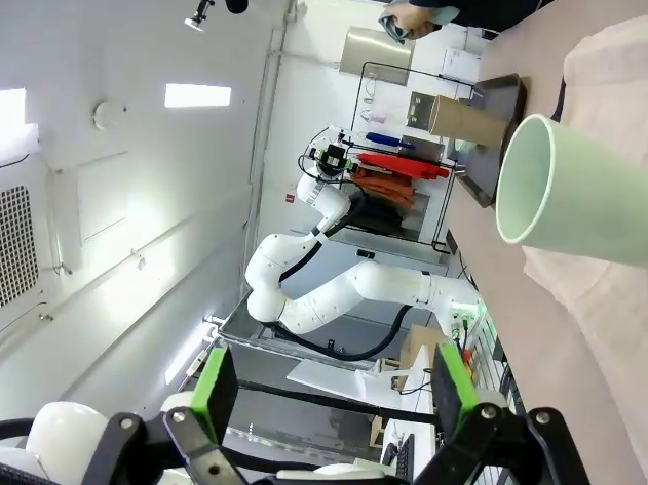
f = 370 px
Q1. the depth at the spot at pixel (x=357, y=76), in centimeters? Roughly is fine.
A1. 394 centimeters

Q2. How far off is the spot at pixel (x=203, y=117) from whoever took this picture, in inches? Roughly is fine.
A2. 113 inches

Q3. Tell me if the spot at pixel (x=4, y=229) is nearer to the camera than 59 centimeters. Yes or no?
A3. No

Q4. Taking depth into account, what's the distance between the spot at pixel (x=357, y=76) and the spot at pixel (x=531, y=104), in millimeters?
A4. 3730 millimeters

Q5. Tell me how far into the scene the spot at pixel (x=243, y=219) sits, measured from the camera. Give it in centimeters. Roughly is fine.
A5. 423 centimeters

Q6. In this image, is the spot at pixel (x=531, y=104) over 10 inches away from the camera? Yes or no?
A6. Yes

